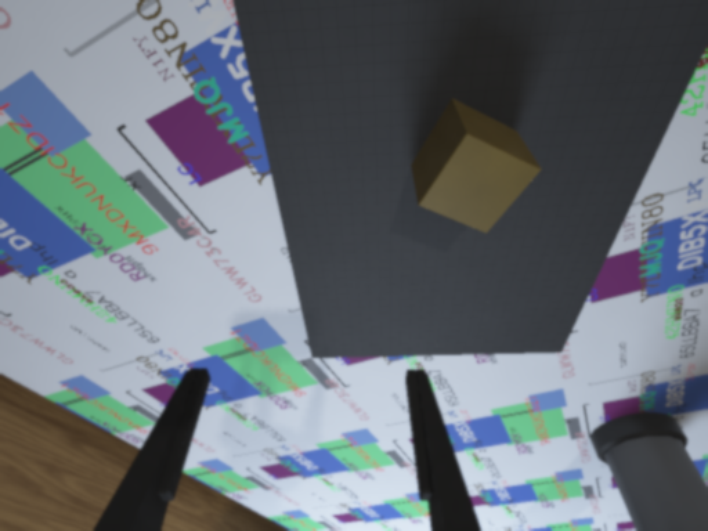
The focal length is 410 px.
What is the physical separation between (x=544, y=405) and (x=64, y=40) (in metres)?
0.49

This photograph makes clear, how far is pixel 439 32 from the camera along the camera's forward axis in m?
0.19

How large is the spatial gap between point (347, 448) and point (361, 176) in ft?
1.26

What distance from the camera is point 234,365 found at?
1.271ft

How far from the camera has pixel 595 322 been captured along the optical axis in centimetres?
33.7

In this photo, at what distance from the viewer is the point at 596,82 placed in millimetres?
207

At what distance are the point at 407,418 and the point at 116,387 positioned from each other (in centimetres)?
30.7

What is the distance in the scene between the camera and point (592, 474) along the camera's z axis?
0.55 m

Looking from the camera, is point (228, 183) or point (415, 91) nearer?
point (415, 91)

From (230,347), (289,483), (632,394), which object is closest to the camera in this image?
(230,347)

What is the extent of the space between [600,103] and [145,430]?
0.54 metres

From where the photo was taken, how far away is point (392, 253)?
11.26 inches

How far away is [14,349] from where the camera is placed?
1.230 ft

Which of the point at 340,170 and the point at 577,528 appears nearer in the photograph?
the point at 340,170

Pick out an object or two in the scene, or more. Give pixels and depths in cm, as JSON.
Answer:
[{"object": "cube", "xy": [472, 168], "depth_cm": 19.3}]

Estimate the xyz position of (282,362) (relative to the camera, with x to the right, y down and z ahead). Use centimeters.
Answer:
(-6.7, 9.2, 38.3)

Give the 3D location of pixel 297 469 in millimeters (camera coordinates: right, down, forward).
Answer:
(-76, 276, 551)

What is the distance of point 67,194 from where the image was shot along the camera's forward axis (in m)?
0.26
